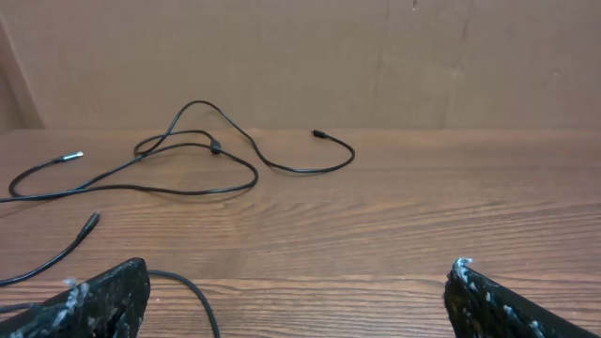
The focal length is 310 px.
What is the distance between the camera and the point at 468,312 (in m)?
0.084

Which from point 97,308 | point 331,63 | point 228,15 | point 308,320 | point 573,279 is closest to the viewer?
point 97,308

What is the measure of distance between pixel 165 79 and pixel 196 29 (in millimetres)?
112

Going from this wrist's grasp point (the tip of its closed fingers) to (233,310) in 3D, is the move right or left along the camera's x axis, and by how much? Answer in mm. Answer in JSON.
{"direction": "left", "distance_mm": 59}

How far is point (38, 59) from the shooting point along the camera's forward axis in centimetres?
55.2

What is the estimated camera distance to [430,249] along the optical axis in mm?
333

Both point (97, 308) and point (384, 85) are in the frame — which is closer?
point (97, 308)

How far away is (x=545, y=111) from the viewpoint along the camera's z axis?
61.8 centimetres

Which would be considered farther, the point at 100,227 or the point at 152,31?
the point at 152,31

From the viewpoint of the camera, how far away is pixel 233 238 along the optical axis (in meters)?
0.346

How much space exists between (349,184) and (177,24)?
0.406 m

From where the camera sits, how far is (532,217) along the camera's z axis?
1.246 feet

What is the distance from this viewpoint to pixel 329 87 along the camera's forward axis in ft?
1.923

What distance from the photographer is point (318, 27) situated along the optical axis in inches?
21.13

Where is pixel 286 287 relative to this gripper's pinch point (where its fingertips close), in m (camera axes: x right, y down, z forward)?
(-0.013, 0.078, 0.193)

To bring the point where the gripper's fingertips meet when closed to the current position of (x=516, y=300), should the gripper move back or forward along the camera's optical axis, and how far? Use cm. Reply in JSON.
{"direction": "back", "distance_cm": 2.6}

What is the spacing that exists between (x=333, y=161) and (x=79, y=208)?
0.363 meters

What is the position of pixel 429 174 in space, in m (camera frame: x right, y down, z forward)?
(0.197, 0.007, 0.468)

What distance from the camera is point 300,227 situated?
0.362m

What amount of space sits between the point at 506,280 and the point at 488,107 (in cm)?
43.1

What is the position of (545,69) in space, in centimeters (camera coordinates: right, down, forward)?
(46.7, -19.3, 57.8)

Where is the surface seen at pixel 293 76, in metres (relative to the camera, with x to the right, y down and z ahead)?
(-0.015, -0.175, 0.575)

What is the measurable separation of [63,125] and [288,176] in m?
0.500

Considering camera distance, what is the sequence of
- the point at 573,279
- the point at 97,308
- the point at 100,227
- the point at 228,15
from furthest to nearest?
the point at 228,15 > the point at 100,227 > the point at 573,279 > the point at 97,308

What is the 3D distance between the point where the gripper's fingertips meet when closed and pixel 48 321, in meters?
0.061

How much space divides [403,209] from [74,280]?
1.212 feet

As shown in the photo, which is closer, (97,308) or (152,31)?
(97,308)
